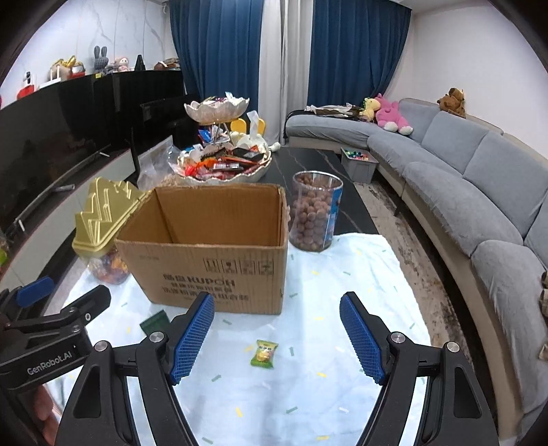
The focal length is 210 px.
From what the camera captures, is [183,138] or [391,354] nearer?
[391,354]

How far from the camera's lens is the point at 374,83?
1902 mm

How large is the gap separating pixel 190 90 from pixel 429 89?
9.631 ft

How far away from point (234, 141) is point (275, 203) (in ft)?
2.169

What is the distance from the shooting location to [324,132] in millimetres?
1669

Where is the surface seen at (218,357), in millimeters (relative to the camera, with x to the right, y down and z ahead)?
(-85, 175, 261)

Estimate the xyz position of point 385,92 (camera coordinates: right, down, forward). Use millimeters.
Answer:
(1415, -1864, 2015)

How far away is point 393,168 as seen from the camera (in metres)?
1.214

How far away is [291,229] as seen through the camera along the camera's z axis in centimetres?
44.0

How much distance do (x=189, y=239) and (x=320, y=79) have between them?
2.552m

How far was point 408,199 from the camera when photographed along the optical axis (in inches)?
43.32

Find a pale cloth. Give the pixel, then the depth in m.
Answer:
[360, 274], 0.386 m

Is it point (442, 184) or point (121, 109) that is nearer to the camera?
point (442, 184)

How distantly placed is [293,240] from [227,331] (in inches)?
9.02

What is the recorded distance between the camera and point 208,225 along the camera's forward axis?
0.382 metres

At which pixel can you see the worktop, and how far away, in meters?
(342,274), 0.386 meters

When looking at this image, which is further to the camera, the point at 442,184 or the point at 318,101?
the point at 318,101

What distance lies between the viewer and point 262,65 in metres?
1.859

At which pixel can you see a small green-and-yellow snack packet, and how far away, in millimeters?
(263, 353), 260 millimeters

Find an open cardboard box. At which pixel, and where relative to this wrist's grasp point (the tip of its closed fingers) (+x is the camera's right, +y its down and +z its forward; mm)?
[219, 270], offset (-71, 5, 115)

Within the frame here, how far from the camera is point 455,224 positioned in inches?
25.28
